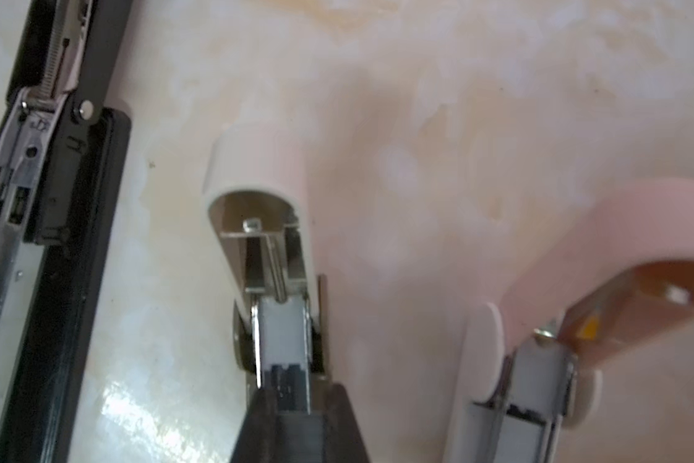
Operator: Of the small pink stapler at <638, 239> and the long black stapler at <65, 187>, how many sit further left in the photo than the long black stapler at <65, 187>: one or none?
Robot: none
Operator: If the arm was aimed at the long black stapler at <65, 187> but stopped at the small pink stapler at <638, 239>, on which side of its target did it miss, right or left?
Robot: right
